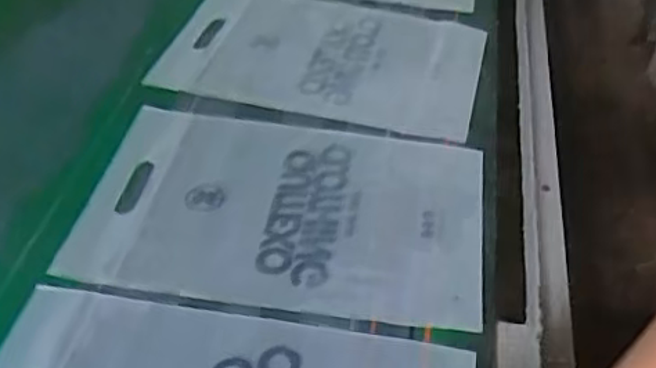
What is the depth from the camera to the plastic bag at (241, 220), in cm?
75.7
